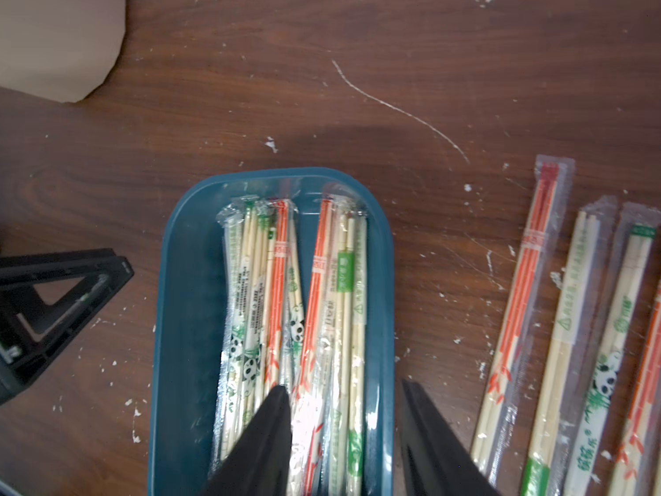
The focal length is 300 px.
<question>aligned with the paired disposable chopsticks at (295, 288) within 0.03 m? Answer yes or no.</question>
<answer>No.</answer>
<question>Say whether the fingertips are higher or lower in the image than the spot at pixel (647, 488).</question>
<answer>Higher.</answer>
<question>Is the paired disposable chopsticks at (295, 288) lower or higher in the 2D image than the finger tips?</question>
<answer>Higher.</answer>
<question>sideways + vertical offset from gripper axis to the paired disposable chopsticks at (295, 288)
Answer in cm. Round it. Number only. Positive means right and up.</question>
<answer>-3, -6</answer>
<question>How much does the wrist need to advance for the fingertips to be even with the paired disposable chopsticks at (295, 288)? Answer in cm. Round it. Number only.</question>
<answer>14</answer>
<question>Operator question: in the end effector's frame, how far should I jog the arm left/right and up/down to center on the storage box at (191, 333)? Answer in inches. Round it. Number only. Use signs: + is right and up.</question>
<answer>-5, -3</answer>
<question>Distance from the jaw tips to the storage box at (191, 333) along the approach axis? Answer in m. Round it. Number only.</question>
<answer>0.12</answer>
